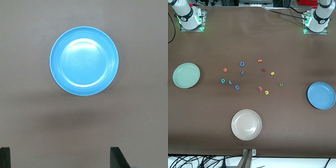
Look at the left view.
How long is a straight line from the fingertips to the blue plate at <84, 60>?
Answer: Looks like 37.3 cm.
